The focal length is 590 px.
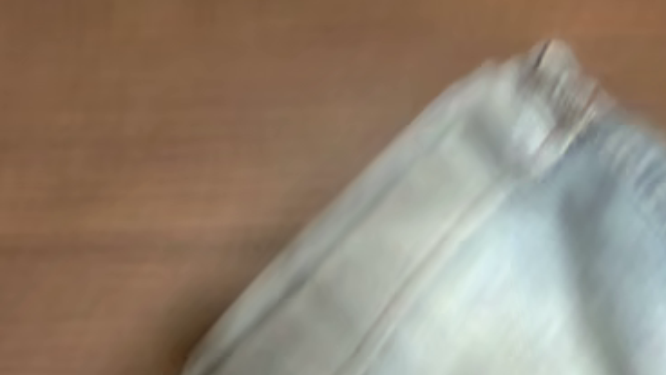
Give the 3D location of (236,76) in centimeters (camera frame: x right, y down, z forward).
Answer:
(-3.8, -4.4, 24.6)

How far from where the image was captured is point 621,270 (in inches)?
8.75

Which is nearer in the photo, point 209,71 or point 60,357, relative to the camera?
point 60,357

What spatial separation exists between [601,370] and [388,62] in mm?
150

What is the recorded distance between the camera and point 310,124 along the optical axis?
0.788ft

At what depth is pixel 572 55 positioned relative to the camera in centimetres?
24.5

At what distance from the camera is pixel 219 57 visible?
0.248 m

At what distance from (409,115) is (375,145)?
0.019 meters

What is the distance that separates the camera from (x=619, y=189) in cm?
23.0

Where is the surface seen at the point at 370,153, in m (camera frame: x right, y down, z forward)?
(0.015, -0.014, 0.237)

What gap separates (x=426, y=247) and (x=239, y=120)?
89mm

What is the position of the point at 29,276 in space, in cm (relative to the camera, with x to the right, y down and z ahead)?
(-11.2, 3.3, 22.9)

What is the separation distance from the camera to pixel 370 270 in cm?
22.5

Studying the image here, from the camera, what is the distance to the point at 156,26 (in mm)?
252

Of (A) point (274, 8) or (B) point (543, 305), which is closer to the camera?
(B) point (543, 305)

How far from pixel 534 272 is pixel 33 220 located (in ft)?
0.634

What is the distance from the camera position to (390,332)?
0.220m

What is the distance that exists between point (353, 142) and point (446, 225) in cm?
5.0

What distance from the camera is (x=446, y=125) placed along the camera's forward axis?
23.8 centimetres

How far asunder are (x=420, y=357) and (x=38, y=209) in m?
0.155
